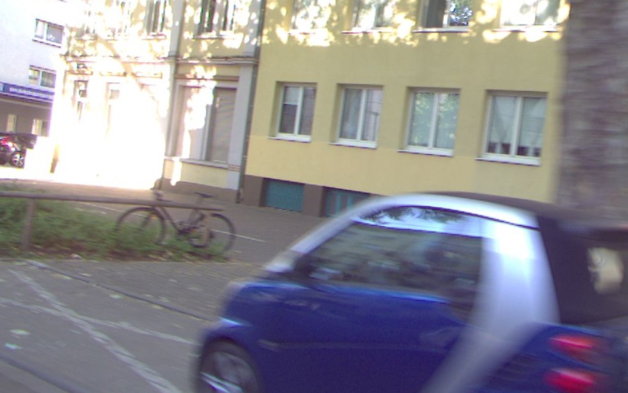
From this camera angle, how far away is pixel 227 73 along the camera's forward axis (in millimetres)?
24612

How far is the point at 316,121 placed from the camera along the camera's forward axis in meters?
21.5

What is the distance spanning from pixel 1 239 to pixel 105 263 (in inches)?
52.3

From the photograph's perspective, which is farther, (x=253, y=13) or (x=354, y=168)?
(x=253, y=13)

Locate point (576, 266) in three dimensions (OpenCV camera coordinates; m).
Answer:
(1.15, 0.30, 2.85)

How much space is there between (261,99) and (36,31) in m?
27.8

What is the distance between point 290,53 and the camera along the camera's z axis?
22.4 m

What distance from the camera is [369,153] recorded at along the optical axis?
20036 millimetres

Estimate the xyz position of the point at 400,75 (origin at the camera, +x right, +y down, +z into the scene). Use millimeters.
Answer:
(2484, -3344, 19480)

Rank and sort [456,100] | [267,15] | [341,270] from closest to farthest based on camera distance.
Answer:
[341,270] < [456,100] < [267,15]

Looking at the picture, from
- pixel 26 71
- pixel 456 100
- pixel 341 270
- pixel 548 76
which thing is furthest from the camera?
pixel 26 71

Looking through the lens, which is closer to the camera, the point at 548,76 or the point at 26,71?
the point at 548,76

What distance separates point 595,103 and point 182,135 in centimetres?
2254

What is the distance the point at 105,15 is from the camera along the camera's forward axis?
29.9 meters

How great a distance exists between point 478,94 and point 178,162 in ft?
40.7

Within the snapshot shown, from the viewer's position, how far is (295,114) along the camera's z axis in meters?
24.4

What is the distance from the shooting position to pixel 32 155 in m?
31.9

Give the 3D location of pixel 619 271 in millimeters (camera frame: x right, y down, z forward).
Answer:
(1412, 335, 2990)

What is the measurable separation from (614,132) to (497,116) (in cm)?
1319

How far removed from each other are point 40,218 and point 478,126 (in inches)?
433

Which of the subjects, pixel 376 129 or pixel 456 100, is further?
pixel 376 129

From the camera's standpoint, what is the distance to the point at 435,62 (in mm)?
18649

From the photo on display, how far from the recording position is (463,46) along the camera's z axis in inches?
713
